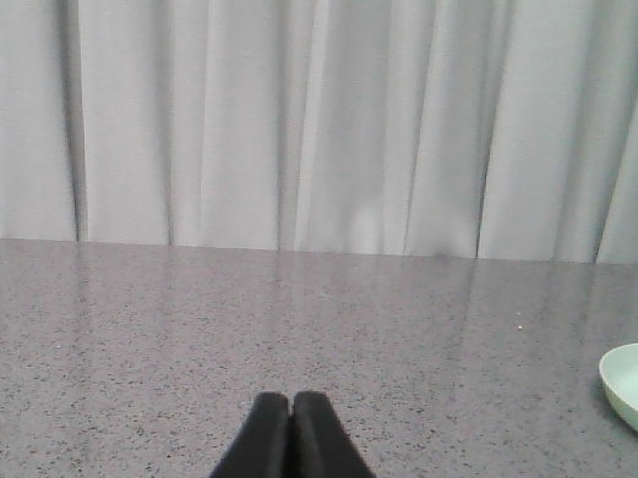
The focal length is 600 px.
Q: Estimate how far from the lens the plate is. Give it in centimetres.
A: Maybe 45.1 centimetres.
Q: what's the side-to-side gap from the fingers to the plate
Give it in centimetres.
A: About 27.8 centimetres right.
